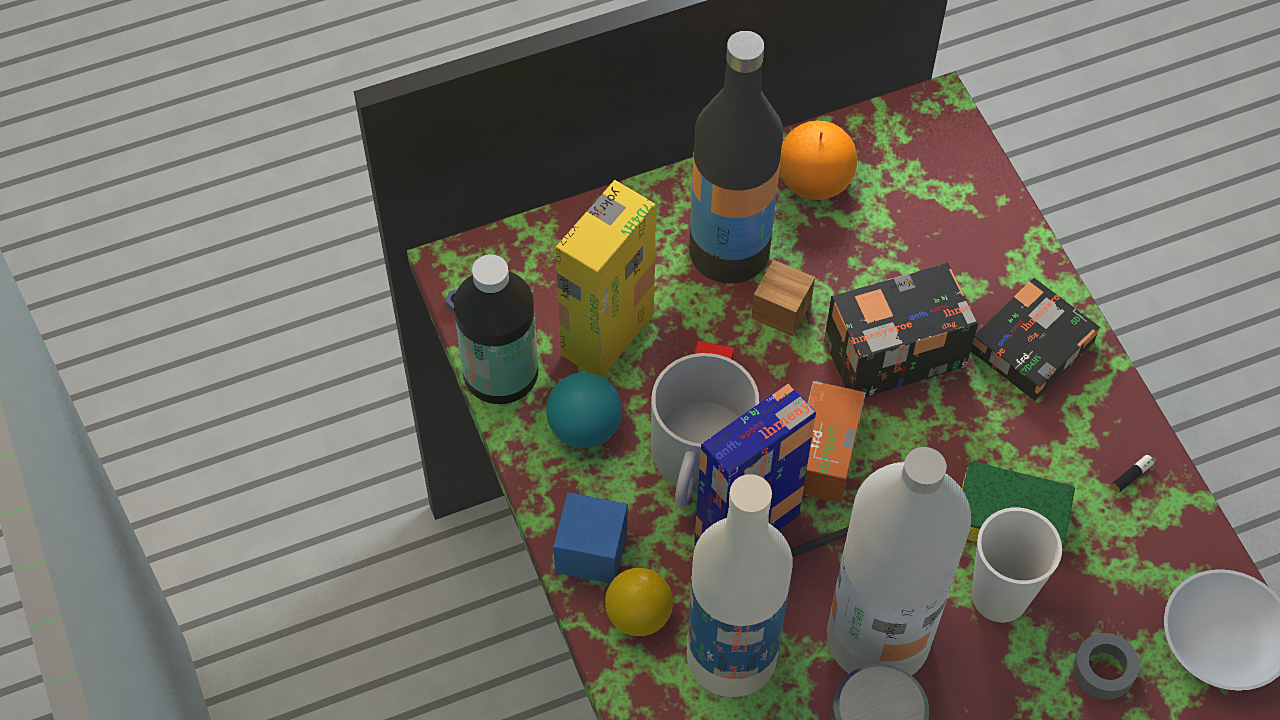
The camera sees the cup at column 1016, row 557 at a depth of 1.74 meters.
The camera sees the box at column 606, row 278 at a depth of 1.73 meters.
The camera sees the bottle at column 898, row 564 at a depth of 1.51 meters.
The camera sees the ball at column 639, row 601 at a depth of 1.69 meters.
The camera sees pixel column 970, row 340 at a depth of 1.83 meters.
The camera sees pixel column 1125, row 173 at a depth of 2.80 meters.
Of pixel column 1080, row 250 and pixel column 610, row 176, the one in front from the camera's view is pixel column 610, row 176.
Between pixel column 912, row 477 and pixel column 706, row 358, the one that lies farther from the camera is pixel column 706, row 358.
